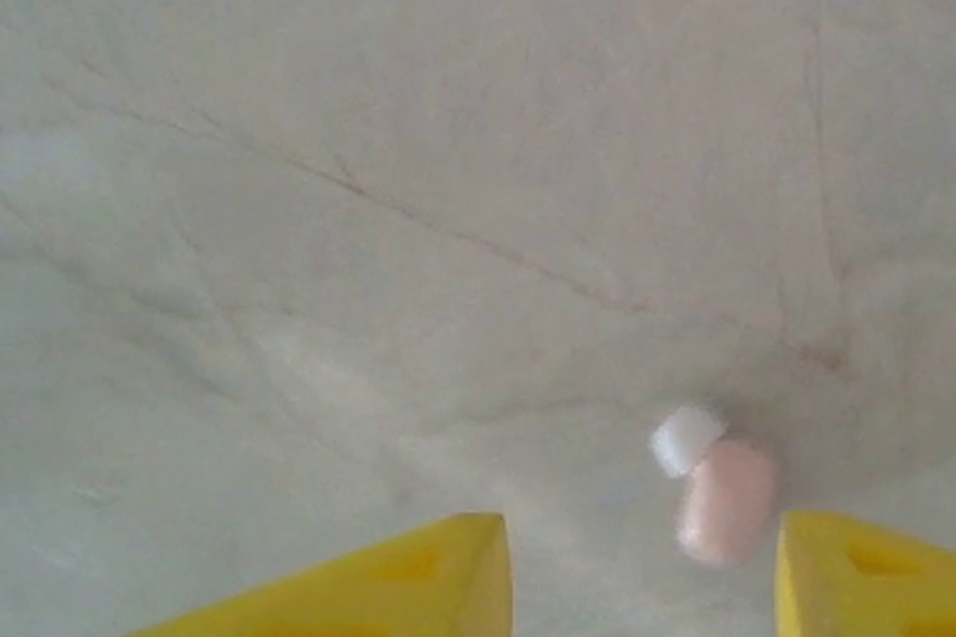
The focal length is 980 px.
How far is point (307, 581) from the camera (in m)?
0.076
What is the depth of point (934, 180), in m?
0.163
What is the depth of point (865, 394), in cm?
16.8
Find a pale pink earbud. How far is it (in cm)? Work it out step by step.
Position in the image: (728, 508)
Opposite edges: (699, 407), (743, 560)
Span in the image = sqrt((743 - 699)**2 + (560 - 407)**2) = 159 px
Physical span ~ 2.9 cm
Depth = focal length * physical span / span in the image = 980 * 2.9 / 159 = 17.9 cm
